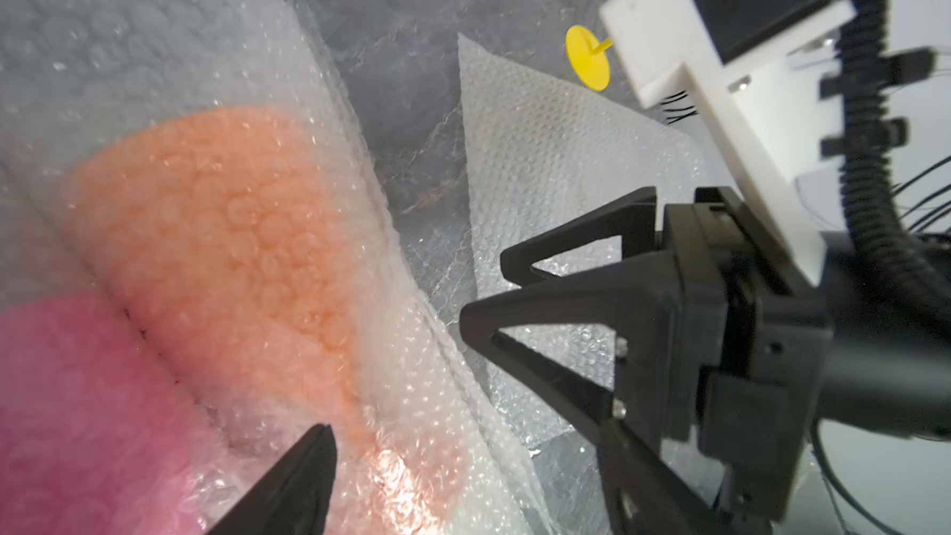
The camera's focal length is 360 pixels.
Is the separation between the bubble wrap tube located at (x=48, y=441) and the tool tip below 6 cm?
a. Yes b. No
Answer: b.
